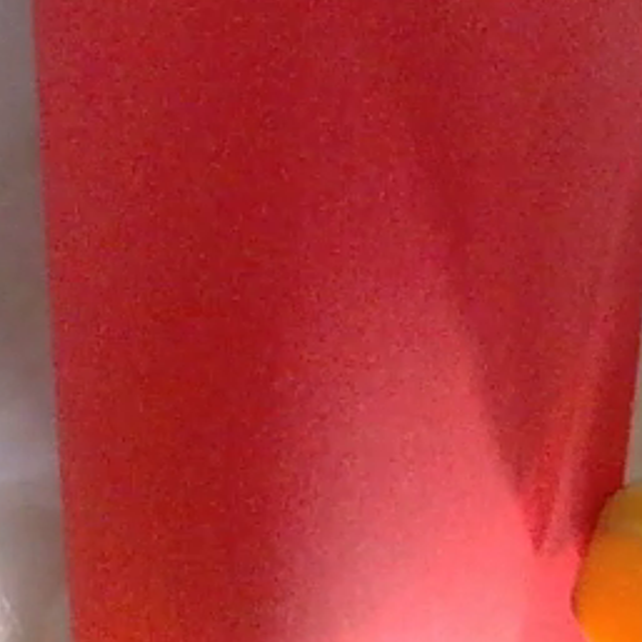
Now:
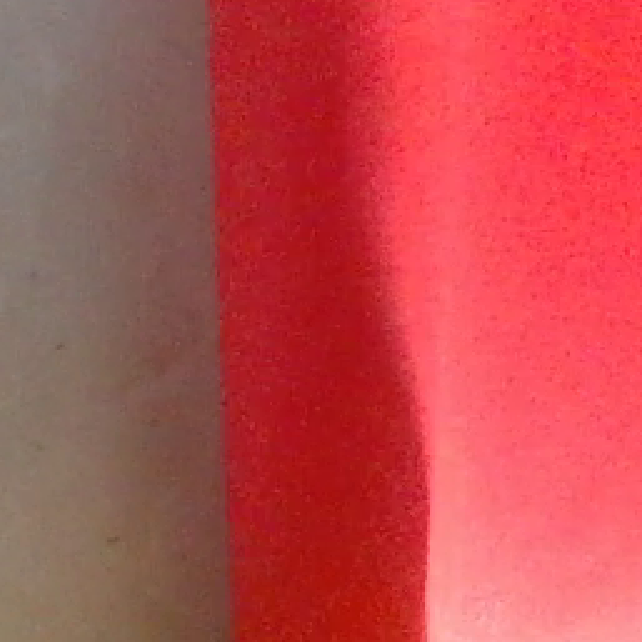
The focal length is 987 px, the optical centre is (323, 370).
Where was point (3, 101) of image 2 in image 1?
out of view
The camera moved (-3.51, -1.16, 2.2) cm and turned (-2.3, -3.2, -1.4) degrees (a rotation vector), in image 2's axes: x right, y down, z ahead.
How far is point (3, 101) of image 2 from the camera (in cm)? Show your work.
Same point in image 1: out of view, so can't triangulate
Estimated depth ≈ 6.3 cm
